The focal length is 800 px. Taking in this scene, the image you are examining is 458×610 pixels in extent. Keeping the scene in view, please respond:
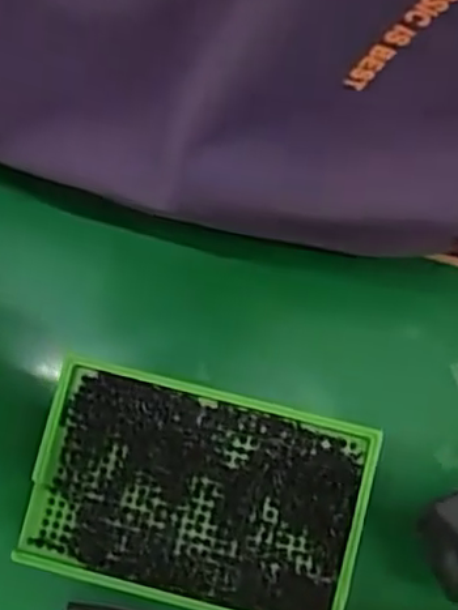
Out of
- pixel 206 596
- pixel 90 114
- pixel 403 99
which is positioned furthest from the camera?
pixel 206 596

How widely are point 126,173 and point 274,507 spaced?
0.151 meters

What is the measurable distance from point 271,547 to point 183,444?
2.25 inches

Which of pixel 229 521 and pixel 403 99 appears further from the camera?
pixel 229 521

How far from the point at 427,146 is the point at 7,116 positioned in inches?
5.76

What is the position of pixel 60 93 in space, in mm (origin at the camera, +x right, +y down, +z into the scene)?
(-59, -74, 285)

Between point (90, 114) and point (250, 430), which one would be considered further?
point (250, 430)

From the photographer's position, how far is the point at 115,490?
1.100 feet

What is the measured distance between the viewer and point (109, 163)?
306 millimetres

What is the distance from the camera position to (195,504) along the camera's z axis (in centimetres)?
33.5

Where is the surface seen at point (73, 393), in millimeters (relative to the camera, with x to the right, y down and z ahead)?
(-68, 39, 344)

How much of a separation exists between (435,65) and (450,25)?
0.65 inches

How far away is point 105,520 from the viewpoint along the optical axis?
333 millimetres

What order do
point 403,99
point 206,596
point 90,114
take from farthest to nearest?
point 206,596, point 90,114, point 403,99

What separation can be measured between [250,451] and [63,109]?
0.158 m

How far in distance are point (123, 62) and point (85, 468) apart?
166mm

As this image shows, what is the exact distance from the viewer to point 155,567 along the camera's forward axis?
328 mm

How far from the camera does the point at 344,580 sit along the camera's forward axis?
324 mm

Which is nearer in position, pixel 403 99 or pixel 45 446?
pixel 403 99

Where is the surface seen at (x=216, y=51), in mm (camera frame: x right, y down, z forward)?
(-4, -81, 267)

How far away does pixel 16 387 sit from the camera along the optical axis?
1.613 ft

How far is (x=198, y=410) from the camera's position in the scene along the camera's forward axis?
1.125ft

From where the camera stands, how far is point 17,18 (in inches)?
10.36
